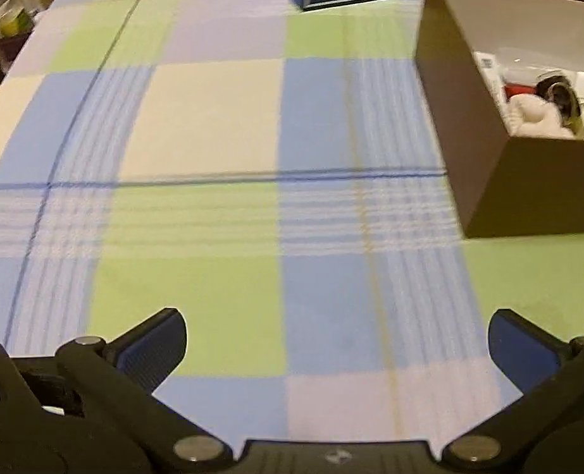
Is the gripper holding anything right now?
No, it's empty
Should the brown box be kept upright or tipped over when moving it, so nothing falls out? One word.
Upright
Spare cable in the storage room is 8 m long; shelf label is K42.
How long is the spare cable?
8 m
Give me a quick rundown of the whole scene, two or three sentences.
The camera looks down on a surface covered with a plaid cloth in blue, green, cream and pale purple. An open brown box with a few small items inside sits at the upper right. The gripper's two fingers with dark blue pads show at the bottom, and there are partly visible items along the top edge.
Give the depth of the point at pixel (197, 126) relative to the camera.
44.2 cm
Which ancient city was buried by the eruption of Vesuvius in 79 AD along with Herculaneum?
Pompeii
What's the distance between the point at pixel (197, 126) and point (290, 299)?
20.1 cm
